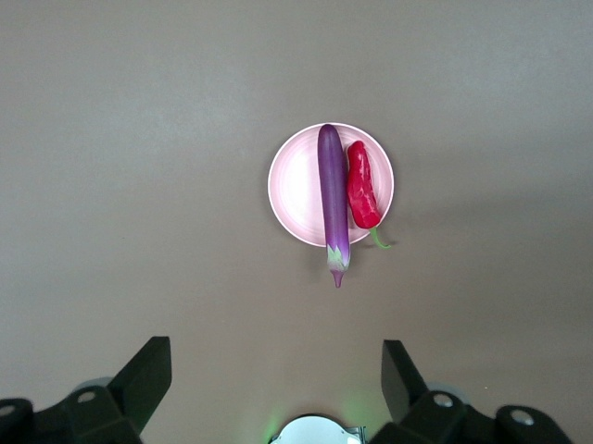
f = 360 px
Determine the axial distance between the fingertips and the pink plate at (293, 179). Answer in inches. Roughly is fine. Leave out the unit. 17
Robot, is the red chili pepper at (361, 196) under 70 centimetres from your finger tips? Yes.
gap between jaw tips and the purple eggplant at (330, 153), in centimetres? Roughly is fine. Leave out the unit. 41
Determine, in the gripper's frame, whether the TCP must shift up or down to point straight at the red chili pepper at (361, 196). up
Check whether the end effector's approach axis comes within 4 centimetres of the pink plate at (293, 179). No.
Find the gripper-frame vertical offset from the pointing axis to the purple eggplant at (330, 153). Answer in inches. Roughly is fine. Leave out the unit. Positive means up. 5
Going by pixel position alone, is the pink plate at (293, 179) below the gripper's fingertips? No.
